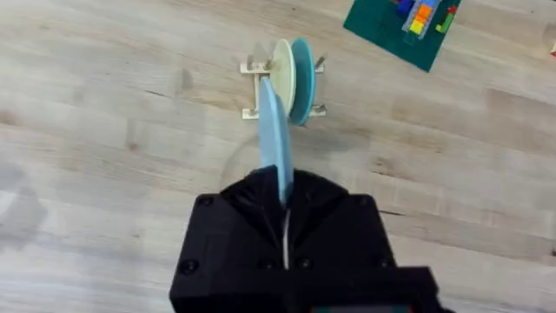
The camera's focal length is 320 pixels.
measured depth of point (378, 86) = 51 centimeters
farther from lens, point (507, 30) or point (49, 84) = point (507, 30)
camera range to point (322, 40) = 50 centimeters
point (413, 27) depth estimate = 45 centimeters
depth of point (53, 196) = 45 centimeters
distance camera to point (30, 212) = 45 centimeters
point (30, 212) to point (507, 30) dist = 80 centimeters
